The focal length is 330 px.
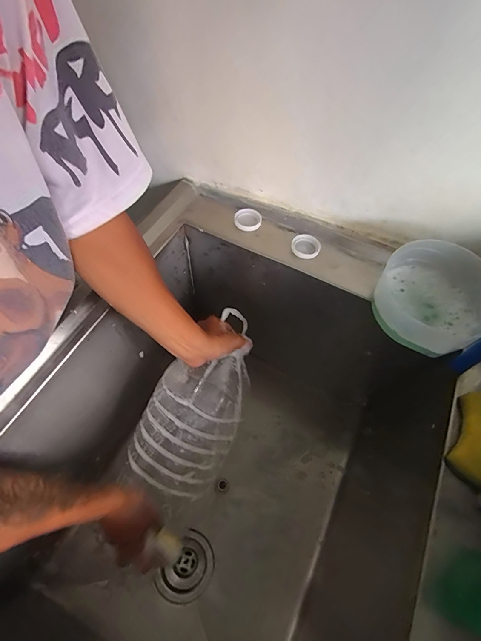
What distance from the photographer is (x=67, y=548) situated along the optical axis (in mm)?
635

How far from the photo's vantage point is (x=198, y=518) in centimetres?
66.1

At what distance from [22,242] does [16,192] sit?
1.83 inches

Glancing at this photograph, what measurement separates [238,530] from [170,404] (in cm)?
33.2

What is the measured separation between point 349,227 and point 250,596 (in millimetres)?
683

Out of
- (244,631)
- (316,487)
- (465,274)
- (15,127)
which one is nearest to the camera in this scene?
(15,127)

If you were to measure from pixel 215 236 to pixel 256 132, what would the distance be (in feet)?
0.528

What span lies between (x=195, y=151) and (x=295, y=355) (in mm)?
463

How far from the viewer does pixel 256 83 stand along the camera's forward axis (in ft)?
1.356

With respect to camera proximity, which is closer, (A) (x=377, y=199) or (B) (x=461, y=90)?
(B) (x=461, y=90)

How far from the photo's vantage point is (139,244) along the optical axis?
1.282ft

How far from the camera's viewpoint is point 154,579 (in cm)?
61.9

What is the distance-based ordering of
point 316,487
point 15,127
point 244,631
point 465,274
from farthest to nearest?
point 316,487 → point 244,631 → point 465,274 → point 15,127

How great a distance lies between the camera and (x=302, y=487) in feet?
2.317

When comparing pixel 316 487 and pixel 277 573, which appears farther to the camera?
pixel 316 487

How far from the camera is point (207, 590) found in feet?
1.989

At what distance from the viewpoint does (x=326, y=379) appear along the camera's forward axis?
761 mm

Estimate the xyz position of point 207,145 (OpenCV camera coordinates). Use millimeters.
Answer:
(-53, -281, 524)

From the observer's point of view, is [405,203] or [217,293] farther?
[217,293]

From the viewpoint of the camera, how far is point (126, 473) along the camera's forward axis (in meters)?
0.560

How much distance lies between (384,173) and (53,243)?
41.7cm

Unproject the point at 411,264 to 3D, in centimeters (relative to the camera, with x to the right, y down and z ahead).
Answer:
(25.8, -8.5, 49.4)

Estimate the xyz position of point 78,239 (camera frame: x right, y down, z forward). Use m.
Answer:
(-0.174, -0.087, 0.350)
